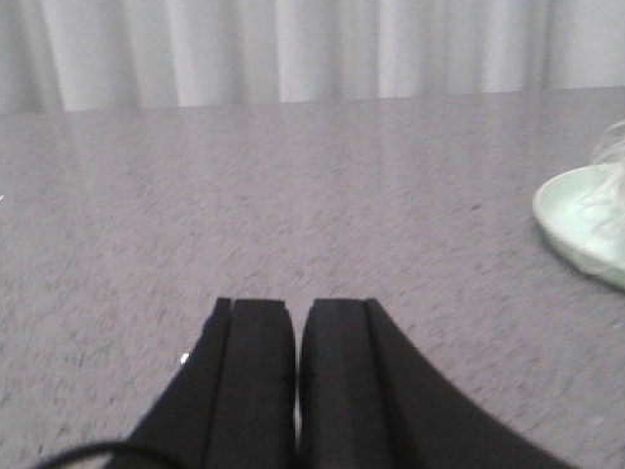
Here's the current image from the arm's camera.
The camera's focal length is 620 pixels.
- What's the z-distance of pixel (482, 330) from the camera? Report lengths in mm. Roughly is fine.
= 336
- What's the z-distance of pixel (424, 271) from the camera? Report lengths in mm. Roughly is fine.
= 392
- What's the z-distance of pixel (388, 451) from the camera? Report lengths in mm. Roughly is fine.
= 81
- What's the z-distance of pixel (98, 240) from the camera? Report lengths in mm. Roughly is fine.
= 458
